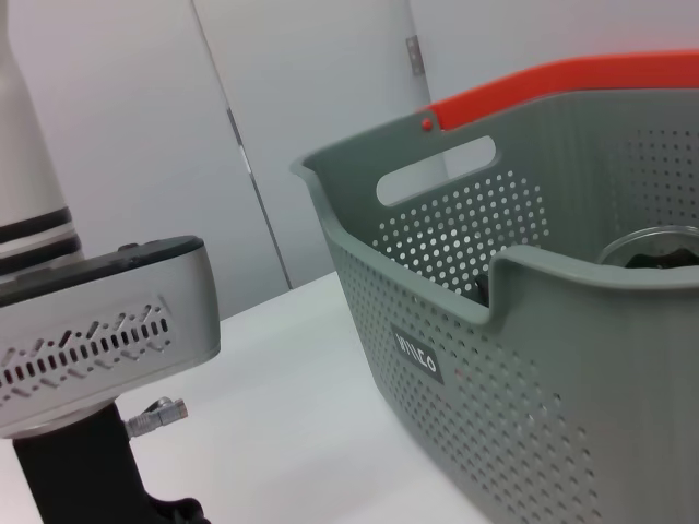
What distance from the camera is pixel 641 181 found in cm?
50.5

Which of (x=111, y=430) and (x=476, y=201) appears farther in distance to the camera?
(x=476, y=201)

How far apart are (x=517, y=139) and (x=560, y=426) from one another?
338 mm

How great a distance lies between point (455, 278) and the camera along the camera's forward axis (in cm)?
56.3

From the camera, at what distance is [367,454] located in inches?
18.20

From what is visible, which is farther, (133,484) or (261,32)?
(261,32)

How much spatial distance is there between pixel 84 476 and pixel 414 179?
64.8 cm

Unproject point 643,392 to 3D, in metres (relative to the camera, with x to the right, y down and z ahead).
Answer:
(0.090, 0.040, 0.209)

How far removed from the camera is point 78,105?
28.49 inches

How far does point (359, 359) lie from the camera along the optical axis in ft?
1.920

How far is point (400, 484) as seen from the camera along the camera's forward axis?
42.6cm

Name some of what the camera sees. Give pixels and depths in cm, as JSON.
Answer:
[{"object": "small metal hinge", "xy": [413, 54], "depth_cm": 77.8}]

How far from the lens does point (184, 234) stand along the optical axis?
0.796m

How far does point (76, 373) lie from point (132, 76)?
0.568 meters

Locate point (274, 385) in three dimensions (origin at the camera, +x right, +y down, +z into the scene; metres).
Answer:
(-0.072, 0.106, 0.584)

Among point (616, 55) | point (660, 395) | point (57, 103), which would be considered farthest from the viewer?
point (57, 103)

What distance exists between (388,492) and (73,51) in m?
0.567

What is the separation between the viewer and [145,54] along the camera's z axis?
72.8 cm
